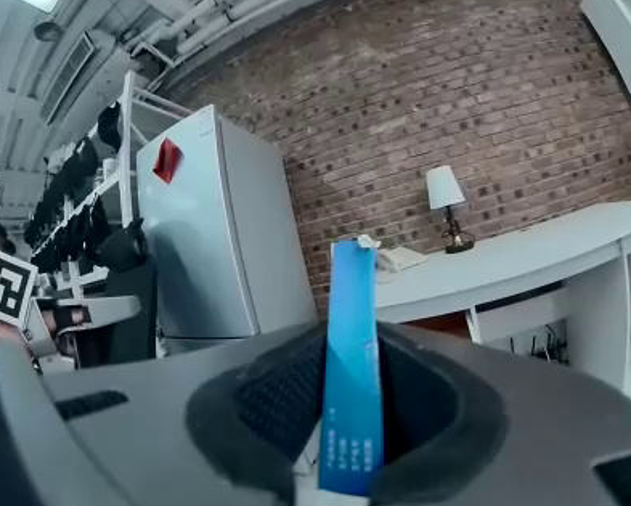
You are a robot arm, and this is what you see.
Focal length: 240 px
**Find the distance between pixel (313, 233) and the camera. Tell me briefly.**
Roughly 132.6 centimeters.

**Distance from camera: which is greater, pixel (177, 12) or pixel (154, 289)? Tell me briefly.**
Pixel (177, 12), by depth.

**Work out how far pixel (397, 102) is from the camera's viewpoint. Tell me briefly.**
104.3 centimeters.

